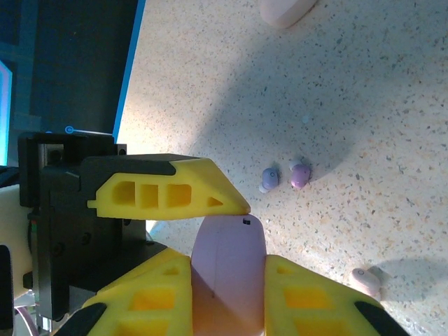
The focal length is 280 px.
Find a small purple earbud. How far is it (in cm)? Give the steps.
Position in the image: (301, 171)
Edges: (300, 162), (300, 187)
Size in pixels = 187 - 162 = 25 px
Actual size: about 2.4 cm
Depth = focal length * actual size / size in pixels = 280 * 2.4 / 25 = 26.9 cm
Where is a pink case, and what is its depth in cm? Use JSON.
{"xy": [229, 250], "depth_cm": 8.7}
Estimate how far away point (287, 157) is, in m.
0.272
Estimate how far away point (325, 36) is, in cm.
24.4
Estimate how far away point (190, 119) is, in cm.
40.4
